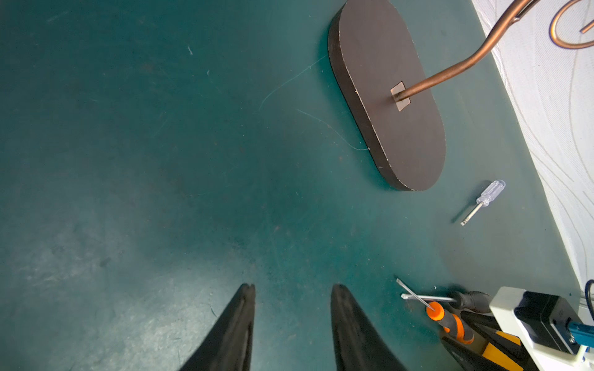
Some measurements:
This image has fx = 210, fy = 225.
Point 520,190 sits 16.6 in from the camera.
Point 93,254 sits 5.0 in from the camera.
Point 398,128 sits 9.1 in from the camera.
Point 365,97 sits 8.3 in from the camera.
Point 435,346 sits 10.6 in from the camera.
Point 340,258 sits 8.3 in from the camera.
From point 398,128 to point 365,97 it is 2.1 in.
